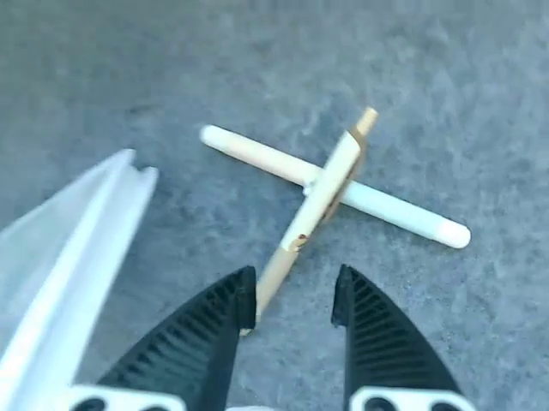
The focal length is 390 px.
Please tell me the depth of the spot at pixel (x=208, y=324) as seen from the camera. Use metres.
0.100 m.
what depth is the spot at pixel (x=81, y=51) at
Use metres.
Maybe 0.234 m.
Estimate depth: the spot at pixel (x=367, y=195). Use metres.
Estimated at 0.183 m.
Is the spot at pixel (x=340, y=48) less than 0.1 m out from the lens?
no
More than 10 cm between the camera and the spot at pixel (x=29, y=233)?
yes
